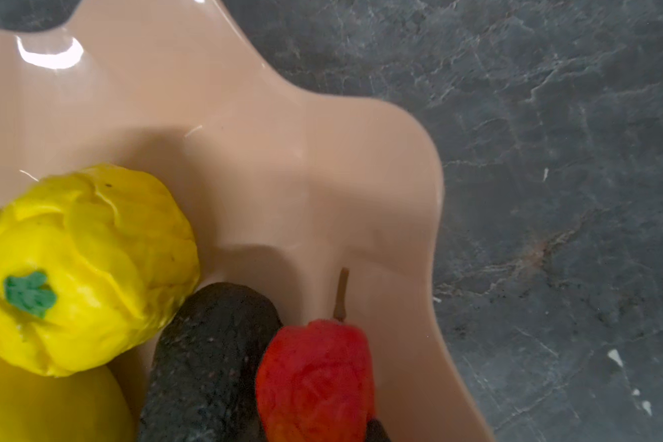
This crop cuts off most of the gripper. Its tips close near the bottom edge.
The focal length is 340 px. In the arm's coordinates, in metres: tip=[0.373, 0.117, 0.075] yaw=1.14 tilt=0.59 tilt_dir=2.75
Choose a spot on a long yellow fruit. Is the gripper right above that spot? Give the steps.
Long yellow fruit: at (8, 436)
Where the gripper would land: (312, 432)
Offset right in the picture ≈ -0.091 m
Offset up in the picture ≈ -0.003 m
Picture right, in the arm's axes = (cos(yaw), sin(yaw)) = (cos(1.14), sin(1.14)) = (0.418, 0.909)
Picture up, in the arm's axes = (-sin(yaw), cos(yaw)) = (-0.909, 0.418)
Move = offset right · picture right + offset up · picture up = -0.091 · (0.418, 0.909) + (-0.003) · (-0.909, 0.418) = (-0.035, -0.084) m
Goal = tip + move = (0.373, 0.117) + (-0.035, -0.084) = (0.338, 0.033) m
Length of the move = √((-0.035)² + (-0.084)²) = 0.091 m
Lined up (within 0.02 m)? 0.091 ≥ 0.02, so no
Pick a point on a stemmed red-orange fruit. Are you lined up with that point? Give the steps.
Stemmed red-orange fruit: at (316, 383)
Where the gripper would land: (312, 432)
Offset right in the picture ≈ 0.002 m
Offset up in the picture ≈ 0.015 m
Picture right, in the arm's axes = (cos(yaw), sin(yaw)) = (cos(1.14), sin(1.14)) = (0.418, 0.909)
Picture up, in the arm's axes = (-sin(yaw), cos(yaw)) = (-0.909, 0.418)
Move = offset right · picture right + offset up · picture up = 0.002 · (0.418, 0.909) + 0.015 · (-0.909, 0.418) = (-0.013, 0.008) m
Goal = tip + move = (0.373, 0.117) + (-0.013, 0.008) = (0.360, 0.125) m
Length of the move = √((-0.013)² + 0.008²) = 0.015 m
Lined up (within 0.02 m)? 0.015 < 0.02, so yes
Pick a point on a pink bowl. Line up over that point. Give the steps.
Pink bowl: at (295, 123)
Where the gripper would land: (312, 432)
Offset right in the picture ≈ -0.006 m
Offset up in the picture ≈ 0.090 m
Picture right, in the arm's axes = (cos(yaw), sin(yaw)) = (cos(1.14), sin(1.14)) = (0.418, 0.909)
Picture up, in the arm's axes = (-sin(yaw), cos(yaw)) = (-0.909, 0.418)
Move = offset right · picture right + offset up · picture up = -0.006 · (0.418, 0.909) + 0.090 · (-0.909, 0.418) = (-0.084, 0.032) m
Goal = tip + move = (0.373, 0.117) + (-0.084, 0.032) = (0.289, 0.149) m
Length of the move = √((-0.084)² + 0.032²) = 0.090 m
Lined up before the move (within 0.02 m)? 0.090 ≥ 0.02, so no
